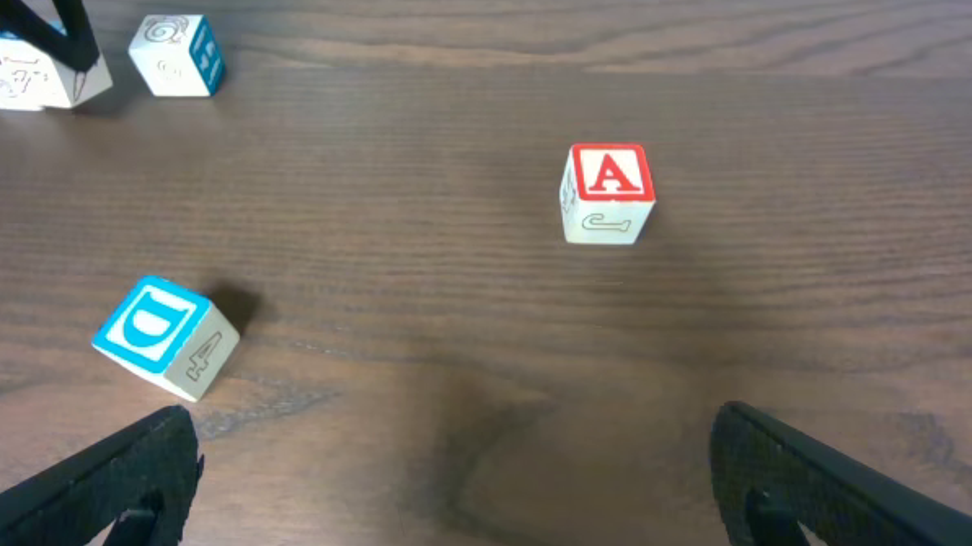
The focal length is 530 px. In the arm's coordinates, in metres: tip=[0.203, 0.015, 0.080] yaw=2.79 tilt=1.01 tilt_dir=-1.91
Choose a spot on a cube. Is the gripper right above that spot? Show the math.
Cube: at (176, 54)
Where the gripper would land: (452, 516)
Error right in the image ≈ -0.132 m
Error up in the image ≈ 0.197 m
Image right, in the arm's axes = (cos(yaw), sin(yaw)) = (cos(2.79), sin(2.79)) = (-0.939, 0.344)
Image up, in the arm's axes = (-sin(yaw), cos(yaw)) = (-0.344, -0.939)
Move = error right · image right + error up · image up = -0.132 · (-0.939, 0.344) + 0.197 · (-0.344, -0.939) = (0.056, -0.230) m
Target = tip + move = (0.203, 0.015) + (0.056, -0.230) = (0.259, -0.215) m
Distance to move = √(0.056² + (-0.230)²) = 0.237 m
Lined up (within 0.02 m)? 0.237 ≥ 0.02, so no
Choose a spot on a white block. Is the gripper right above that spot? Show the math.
White block: at (53, 85)
Where the gripper would land: (452, 516)
Error right in the image ≈ -0.195 m
Error up in the image ≈ 0.185 m
Image right, in the arm's axes = (cos(yaw), sin(yaw)) = (cos(2.79), sin(2.79)) = (-0.939, 0.344)
Image up, in the arm's axes = (-sin(yaw), cos(yaw)) = (-0.344, -0.939)
Move = error right · image right + error up · image up = -0.195 · (-0.939, 0.344) + 0.185 · (-0.344, -0.939) = (0.119, -0.241) m
Target = tip + move = (0.203, 0.015) + (0.119, -0.241) = (0.322, -0.226) m
Distance to move = √(0.119² + (-0.241)²) = 0.269 m
Lined up (within 0.02 m)? 0.269 ≥ 0.02, so no
